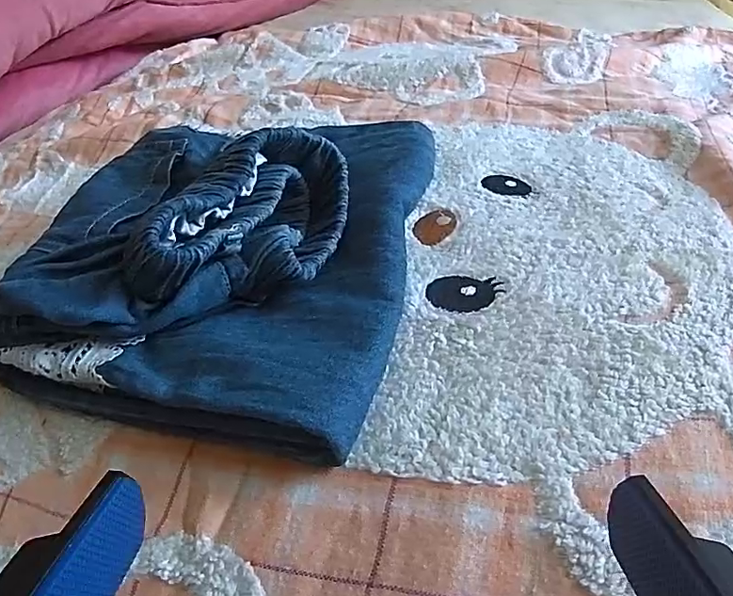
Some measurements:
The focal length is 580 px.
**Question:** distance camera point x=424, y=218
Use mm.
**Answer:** 313 millimetres

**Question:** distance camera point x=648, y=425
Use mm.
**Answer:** 190 millimetres

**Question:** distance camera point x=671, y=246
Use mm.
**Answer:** 259 millimetres

